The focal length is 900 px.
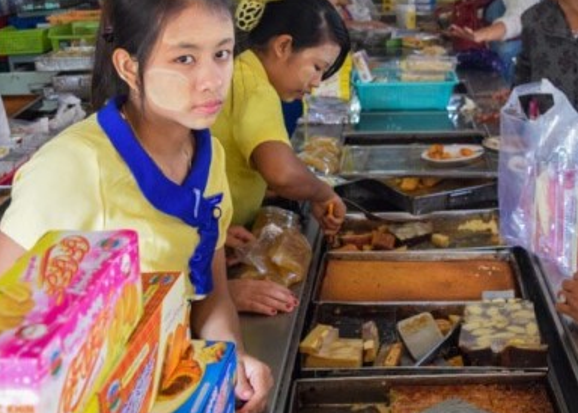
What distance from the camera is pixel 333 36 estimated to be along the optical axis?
280 cm

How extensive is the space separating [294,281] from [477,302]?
49cm

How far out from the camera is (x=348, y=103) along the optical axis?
4.64 meters

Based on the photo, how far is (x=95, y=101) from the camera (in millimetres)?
2021

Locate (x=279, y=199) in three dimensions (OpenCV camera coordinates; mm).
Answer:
(-33, -24, 3153)

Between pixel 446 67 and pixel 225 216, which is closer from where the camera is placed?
pixel 225 216

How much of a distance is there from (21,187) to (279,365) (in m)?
0.67

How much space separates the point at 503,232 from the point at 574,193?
1.29ft

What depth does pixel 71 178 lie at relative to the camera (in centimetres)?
166

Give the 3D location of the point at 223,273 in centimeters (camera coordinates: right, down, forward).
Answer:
(-14, 15, 203)

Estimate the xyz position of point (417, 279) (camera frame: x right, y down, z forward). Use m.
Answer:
(0.38, 0.22, 2.67)

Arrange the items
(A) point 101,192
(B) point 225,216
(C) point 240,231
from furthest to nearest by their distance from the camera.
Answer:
(C) point 240,231
(B) point 225,216
(A) point 101,192

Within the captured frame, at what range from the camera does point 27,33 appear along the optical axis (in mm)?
6273

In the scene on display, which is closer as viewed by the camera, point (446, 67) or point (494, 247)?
point (494, 247)

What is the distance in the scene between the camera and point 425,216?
3.18m

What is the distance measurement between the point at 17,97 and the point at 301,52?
344cm

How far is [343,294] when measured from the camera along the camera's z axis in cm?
259

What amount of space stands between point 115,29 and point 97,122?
0.67ft

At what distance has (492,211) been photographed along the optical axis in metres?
3.17

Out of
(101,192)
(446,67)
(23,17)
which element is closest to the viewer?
(101,192)

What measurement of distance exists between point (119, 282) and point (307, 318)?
54.0 inches

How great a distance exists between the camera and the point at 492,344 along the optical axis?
209 centimetres

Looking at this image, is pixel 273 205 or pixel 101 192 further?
pixel 273 205
